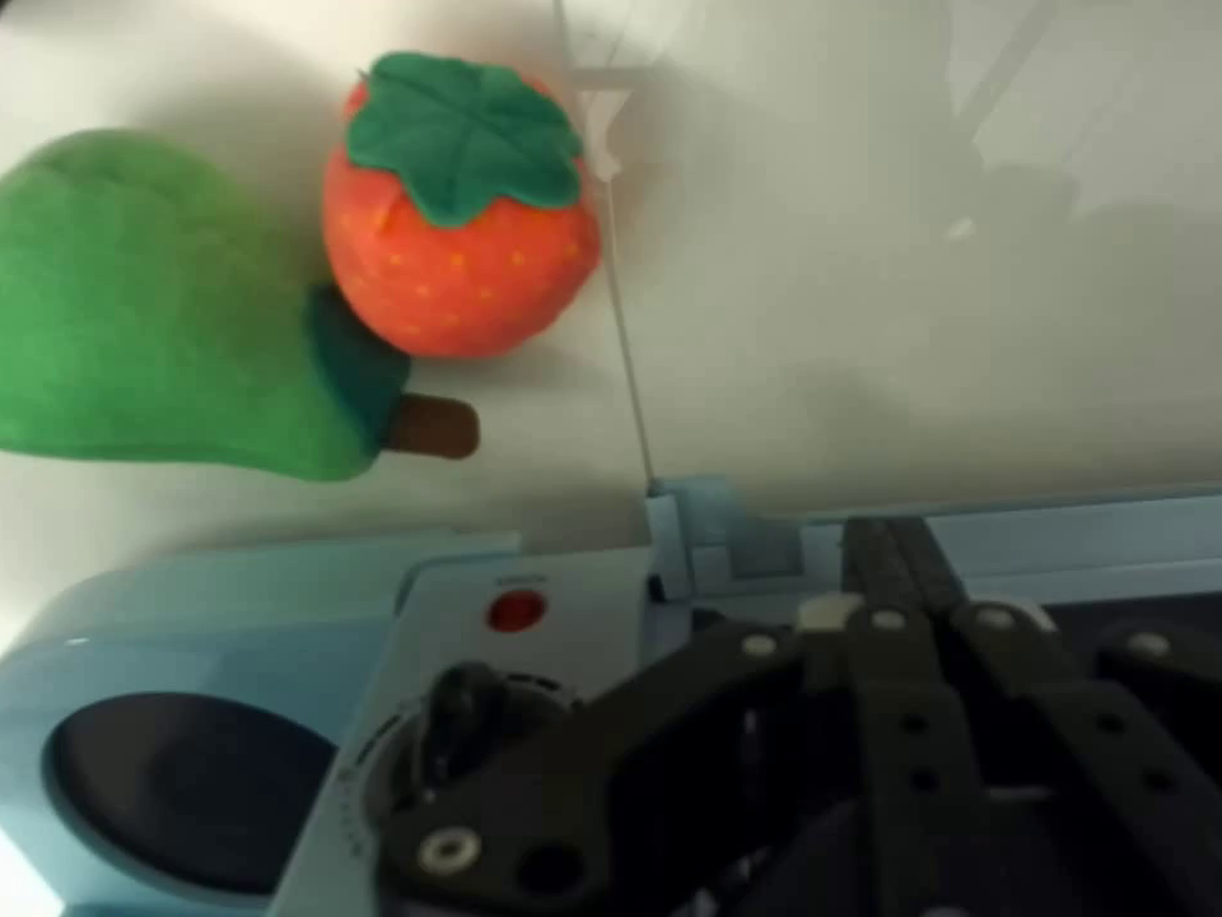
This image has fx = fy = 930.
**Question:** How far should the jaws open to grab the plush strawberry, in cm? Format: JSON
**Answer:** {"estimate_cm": 4.6}

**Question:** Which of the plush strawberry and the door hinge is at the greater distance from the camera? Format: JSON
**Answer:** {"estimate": "door hinge"}

